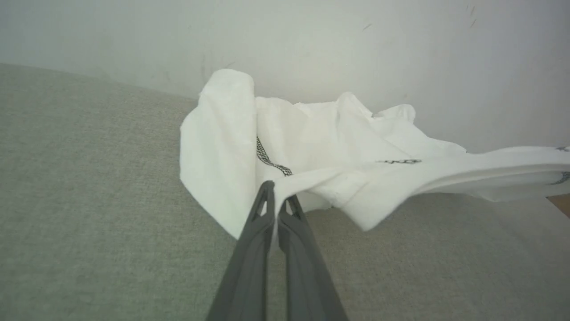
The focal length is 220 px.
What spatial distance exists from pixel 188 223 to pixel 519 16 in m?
0.569

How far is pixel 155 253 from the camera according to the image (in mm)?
127

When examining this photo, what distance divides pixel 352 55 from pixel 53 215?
16.26 inches

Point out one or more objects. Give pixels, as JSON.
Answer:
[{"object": "cloth", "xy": [338, 134]}]

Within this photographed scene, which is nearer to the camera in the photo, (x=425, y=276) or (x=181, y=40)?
(x=425, y=276)

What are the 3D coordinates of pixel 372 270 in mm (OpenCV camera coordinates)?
(66, 85, 160)

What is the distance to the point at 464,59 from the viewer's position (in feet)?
1.275

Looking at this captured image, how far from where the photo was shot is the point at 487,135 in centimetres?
53.2

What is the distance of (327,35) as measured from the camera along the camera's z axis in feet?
1.144

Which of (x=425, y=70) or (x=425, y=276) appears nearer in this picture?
(x=425, y=276)

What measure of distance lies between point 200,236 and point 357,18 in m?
0.367

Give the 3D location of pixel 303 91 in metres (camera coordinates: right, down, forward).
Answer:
(0.038, -0.122, 0.416)

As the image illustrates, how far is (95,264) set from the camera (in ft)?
0.377

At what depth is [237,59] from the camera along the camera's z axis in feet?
1.203

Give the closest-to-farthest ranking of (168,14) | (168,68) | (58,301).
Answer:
(58,301) → (168,14) → (168,68)

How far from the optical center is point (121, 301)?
0.350 ft

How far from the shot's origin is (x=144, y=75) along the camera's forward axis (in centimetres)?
37.3

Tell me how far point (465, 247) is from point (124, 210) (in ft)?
0.961
